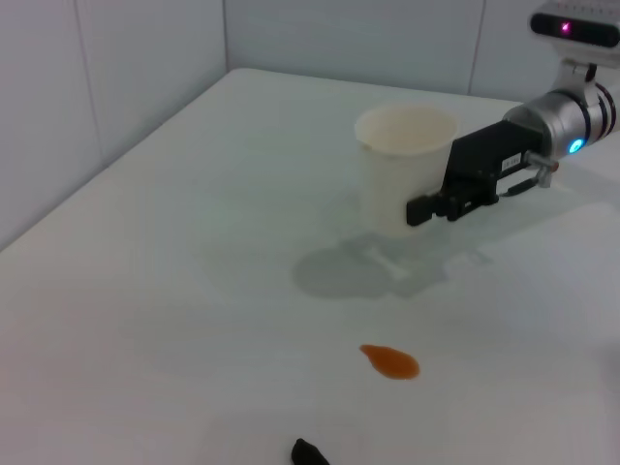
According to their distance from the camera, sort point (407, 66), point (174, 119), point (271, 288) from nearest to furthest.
point (271, 288)
point (174, 119)
point (407, 66)

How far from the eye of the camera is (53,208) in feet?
1.919

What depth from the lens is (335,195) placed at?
2.081 feet

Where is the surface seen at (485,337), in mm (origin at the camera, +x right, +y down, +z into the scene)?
(140, 79, 457)

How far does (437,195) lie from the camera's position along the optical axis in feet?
1.402

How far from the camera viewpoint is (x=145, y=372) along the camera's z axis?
40.7 centimetres

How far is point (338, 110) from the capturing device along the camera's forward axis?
0.847 metres

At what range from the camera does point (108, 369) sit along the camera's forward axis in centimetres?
40.8

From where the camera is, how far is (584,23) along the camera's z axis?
17.28 inches

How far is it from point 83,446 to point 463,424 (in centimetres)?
23.7

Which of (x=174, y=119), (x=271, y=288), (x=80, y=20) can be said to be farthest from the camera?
(x=174, y=119)

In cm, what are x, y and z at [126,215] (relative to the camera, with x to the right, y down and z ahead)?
(-17.2, -1.9, 57.6)

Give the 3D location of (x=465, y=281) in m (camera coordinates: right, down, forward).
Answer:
(0.141, 0.040, 0.516)

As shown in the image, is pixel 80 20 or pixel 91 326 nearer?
pixel 91 326

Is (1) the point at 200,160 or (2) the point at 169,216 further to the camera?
(1) the point at 200,160

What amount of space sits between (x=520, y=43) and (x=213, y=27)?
1.496ft

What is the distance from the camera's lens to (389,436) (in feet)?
1.227

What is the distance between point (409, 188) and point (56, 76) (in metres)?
0.354

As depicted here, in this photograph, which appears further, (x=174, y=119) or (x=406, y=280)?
(x=174, y=119)

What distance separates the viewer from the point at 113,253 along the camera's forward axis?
0.522 metres

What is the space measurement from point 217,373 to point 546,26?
0.360 meters

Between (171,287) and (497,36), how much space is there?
25.23 inches

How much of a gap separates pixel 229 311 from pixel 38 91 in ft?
0.881
